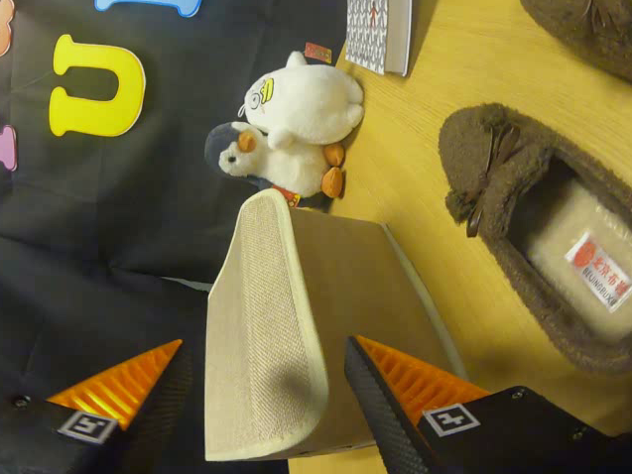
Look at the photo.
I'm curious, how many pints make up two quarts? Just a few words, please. Four pints
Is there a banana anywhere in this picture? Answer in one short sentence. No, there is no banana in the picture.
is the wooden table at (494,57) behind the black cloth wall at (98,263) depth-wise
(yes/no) no
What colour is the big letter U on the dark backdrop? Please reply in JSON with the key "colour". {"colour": "yellow"}
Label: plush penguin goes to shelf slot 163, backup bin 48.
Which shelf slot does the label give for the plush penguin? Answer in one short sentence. The label gives shelf slot 163 for the plush penguin.
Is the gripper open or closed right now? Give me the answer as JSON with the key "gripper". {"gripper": "open"}
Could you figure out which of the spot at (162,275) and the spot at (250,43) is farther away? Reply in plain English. The spot at (162,275) lies farther out.
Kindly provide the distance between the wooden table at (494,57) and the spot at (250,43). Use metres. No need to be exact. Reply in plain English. Just about 0.60 metres.
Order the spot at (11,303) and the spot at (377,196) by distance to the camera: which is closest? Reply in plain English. The nearer one is the spot at (377,196).
